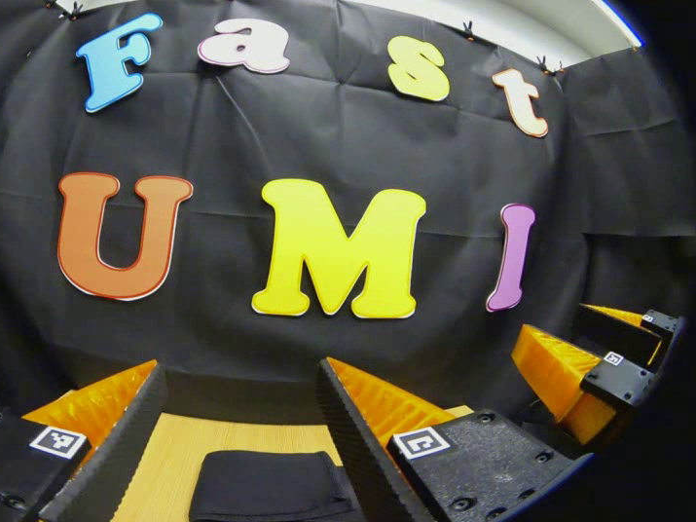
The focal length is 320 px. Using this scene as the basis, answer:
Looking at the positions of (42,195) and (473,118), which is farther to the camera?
(473,118)

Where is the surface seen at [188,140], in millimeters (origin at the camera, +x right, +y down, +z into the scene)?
(-308, -279, 521)

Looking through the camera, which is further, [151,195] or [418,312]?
[418,312]

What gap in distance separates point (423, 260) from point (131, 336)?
632mm

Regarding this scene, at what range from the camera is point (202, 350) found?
53.9 cm

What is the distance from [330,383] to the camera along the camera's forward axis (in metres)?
0.13

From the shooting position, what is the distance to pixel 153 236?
50.5 cm

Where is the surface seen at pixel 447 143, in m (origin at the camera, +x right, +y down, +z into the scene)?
(0.252, -0.297, 0.664)

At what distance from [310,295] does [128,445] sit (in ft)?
1.73

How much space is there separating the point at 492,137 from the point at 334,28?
505mm

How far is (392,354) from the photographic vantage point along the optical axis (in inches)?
26.04

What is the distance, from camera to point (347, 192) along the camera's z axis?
59.4cm

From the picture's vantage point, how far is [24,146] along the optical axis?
36.7cm

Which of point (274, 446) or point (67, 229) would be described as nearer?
point (67, 229)

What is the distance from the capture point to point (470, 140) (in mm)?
687

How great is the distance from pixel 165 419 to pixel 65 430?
2.365 ft

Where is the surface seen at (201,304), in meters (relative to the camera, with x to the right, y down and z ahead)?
(-0.270, 0.098, 0.535)

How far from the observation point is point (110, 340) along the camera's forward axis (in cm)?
47.9

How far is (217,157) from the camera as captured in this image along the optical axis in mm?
536

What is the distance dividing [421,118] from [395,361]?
615 millimetres

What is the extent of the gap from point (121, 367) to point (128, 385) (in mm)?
573
